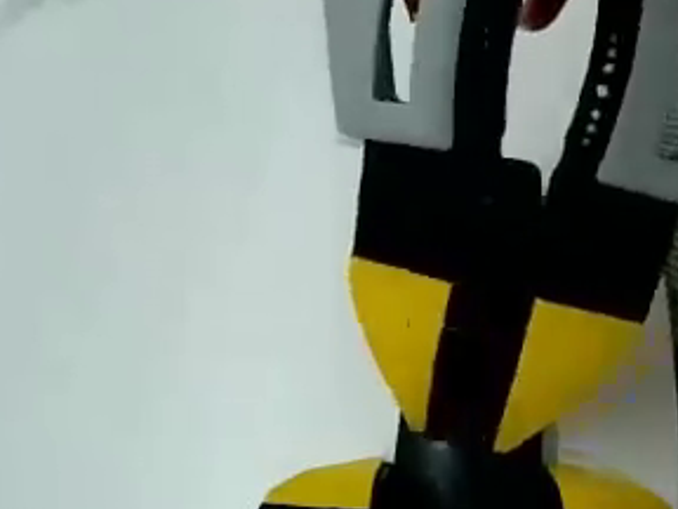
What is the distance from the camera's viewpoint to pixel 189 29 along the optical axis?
0.974 feet

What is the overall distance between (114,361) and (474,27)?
16.8 centimetres

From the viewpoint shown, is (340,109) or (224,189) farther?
(224,189)

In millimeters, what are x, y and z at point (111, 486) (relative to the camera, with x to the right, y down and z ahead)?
(-85, 80, 149)

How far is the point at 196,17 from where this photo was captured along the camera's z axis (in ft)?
1.00

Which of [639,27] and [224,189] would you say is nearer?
[639,27]

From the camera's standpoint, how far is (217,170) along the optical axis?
0.21 m

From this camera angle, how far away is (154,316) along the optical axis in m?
0.18

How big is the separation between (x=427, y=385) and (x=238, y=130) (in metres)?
0.16

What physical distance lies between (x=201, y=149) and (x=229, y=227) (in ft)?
0.17

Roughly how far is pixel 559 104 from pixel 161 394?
0.645ft

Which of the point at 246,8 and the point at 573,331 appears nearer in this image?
the point at 573,331

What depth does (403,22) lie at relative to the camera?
248 mm

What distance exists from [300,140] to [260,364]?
0.327 feet

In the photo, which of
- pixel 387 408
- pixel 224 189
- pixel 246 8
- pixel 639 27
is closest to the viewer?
pixel 639 27

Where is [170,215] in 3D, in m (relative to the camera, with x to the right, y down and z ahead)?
(-0.074, -0.015, 0.207)

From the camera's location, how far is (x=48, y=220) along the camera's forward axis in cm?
22.8

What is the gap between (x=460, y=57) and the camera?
80mm

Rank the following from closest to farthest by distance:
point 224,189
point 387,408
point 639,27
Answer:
point 639,27 → point 387,408 → point 224,189

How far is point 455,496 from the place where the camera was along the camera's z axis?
10.8cm

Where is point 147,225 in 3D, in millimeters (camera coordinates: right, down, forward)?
(-85, -11, 207)

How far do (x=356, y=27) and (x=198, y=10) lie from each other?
276mm

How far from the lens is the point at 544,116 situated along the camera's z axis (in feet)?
0.62
